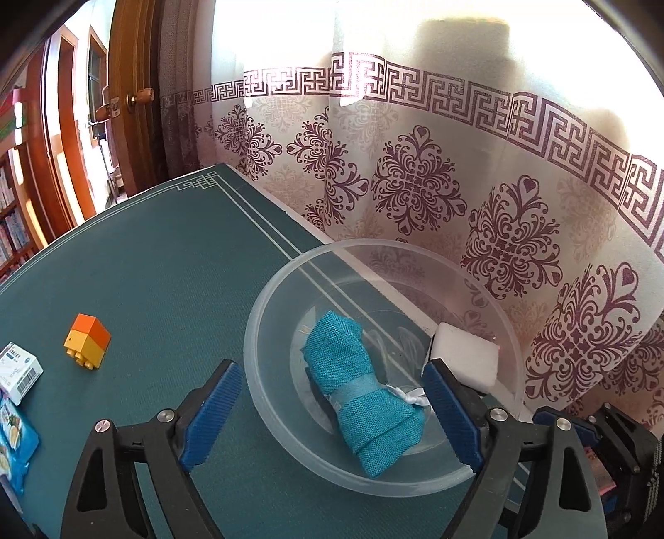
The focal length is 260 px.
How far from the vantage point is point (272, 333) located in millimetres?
184

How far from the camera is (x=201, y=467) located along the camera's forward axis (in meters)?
0.127

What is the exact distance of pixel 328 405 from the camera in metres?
0.172

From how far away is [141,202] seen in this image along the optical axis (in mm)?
348

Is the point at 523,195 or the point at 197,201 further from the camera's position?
the point at 197,201

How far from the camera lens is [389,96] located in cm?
20.8

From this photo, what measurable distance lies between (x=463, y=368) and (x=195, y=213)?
382 mm

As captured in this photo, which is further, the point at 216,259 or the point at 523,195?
the point at 216,259

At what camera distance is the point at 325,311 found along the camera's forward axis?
9.01 inches

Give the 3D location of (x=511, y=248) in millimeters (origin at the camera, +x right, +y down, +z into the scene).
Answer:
(161, -39, 190)

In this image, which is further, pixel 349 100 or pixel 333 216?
pixel 333 216

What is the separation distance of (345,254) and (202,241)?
17.9 cm

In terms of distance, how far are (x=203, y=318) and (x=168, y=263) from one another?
0.103m

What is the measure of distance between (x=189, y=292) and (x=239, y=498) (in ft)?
0.637

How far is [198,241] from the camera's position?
0.283 meters

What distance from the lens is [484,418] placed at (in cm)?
6.7

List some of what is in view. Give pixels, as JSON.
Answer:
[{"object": "clear round plastic bowl", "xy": [266, 315]}]

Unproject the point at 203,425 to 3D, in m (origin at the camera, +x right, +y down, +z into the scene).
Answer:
(-0.044, 0.045, 0.070)
